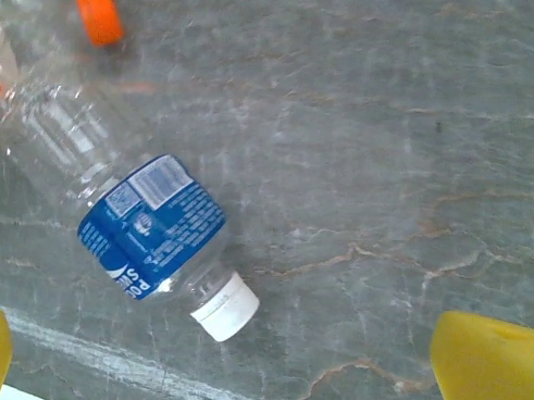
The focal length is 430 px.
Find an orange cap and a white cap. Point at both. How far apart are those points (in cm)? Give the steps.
Orange cap: at (94, 2), depth ≈ 22.3 cm
White cap: at (230, 310), depth ≈ 20.3 cm
Gap in the image plane ≈ 17.1 cm
Depth gap = 22.3 - 20.3 = 2.0 cm
Total distance = √(gap in the image plane² + depth gap²) = √(17.1² + 2.0²) = 17.2 cm
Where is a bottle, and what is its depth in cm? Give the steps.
Pixel: (154, 228)
Opposite edges: (25, 79), (239, 329)
Apparent size = √((239 - 25)² + (329 - 79)²) = 329 px
True size ≈ 15.6 cm
Depth = focal length × true size / apparent size = 430 × 15.6 / 329 = 20.4 cm
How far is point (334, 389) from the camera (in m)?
0.24
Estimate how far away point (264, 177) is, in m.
0.26
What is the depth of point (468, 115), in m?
0.26
